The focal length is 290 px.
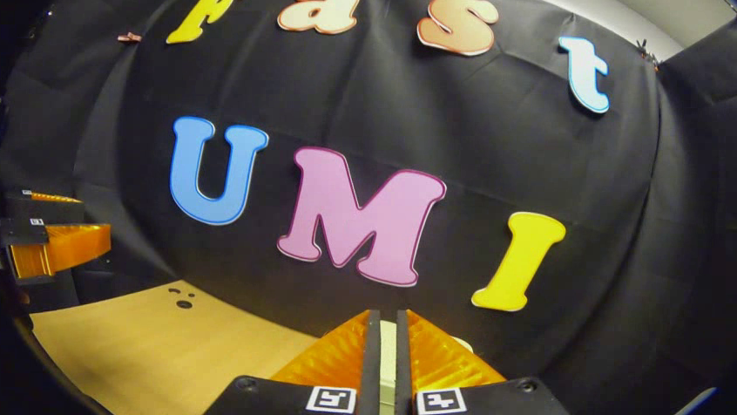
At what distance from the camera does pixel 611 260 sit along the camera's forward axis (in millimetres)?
527

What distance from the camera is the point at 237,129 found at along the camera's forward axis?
0.62 m

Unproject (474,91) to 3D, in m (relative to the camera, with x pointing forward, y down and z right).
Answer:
(0.552, -0.302, 0.239)

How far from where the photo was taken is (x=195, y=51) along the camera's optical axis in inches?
22.87

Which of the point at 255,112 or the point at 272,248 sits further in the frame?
the point at 272,248

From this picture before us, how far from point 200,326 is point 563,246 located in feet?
3.34

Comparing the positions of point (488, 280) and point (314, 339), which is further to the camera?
point (314, 339)

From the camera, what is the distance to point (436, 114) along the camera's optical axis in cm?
58.2

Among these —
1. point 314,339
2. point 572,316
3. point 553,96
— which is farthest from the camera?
point 314,339

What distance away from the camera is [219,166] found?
2.106 feet

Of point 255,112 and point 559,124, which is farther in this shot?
point 255,112

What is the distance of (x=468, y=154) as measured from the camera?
578 millimetres

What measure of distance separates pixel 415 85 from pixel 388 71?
75 millimetres

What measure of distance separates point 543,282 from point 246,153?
84.0 cm

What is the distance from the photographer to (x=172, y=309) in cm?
64.4

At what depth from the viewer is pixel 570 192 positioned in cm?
53.8

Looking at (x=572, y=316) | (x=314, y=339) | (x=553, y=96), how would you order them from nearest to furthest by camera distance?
(x=553, y=96)
(x=572, y=316)
(x=314, y=339)

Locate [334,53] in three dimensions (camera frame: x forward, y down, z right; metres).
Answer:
(0.587, -0.427, -0.094)

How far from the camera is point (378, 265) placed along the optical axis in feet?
2.15

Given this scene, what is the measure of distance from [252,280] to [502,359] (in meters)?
0.79

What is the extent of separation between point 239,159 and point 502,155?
24.85 inches

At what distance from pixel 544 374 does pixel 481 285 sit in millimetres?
490

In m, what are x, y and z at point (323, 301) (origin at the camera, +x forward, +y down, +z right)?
(0.710, 0.288, -0.125)
